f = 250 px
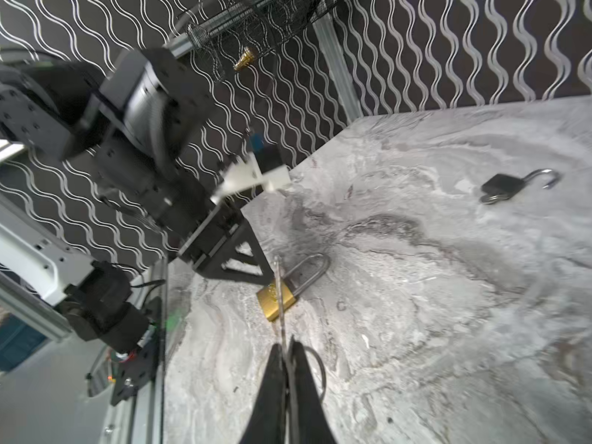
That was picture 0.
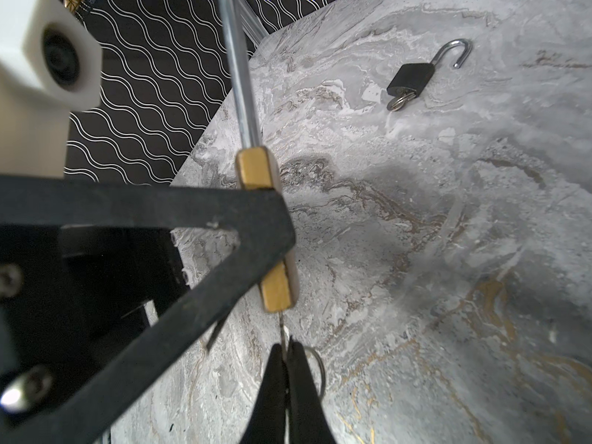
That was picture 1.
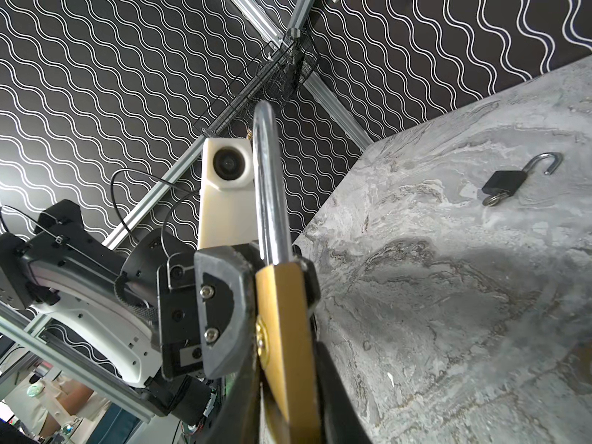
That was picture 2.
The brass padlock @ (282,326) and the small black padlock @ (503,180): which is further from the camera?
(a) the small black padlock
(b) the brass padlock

a

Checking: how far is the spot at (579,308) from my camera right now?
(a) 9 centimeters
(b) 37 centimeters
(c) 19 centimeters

c

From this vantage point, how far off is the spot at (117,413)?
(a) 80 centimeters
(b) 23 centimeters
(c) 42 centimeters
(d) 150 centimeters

a

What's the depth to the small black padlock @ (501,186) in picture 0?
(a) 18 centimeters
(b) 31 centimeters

b

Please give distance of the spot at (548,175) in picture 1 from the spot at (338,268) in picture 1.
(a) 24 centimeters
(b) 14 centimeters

b

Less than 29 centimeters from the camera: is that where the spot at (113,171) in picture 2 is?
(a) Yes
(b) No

b

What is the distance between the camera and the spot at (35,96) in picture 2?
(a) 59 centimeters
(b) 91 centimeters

a

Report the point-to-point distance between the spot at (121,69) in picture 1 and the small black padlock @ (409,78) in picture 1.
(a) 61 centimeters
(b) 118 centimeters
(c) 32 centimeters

a

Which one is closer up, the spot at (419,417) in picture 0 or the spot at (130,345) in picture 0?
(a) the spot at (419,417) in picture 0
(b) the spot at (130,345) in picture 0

a

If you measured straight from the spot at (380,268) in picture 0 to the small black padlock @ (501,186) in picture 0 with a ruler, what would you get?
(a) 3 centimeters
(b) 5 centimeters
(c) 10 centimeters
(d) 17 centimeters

d

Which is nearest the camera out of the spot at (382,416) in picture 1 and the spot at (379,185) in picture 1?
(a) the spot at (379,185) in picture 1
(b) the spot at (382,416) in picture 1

b

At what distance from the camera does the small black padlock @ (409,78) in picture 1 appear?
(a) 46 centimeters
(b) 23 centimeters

b

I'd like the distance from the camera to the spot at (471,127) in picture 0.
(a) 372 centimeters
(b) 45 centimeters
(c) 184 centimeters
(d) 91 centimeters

b

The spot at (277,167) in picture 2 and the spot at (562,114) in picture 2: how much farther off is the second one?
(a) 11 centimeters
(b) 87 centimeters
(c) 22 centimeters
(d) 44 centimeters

c

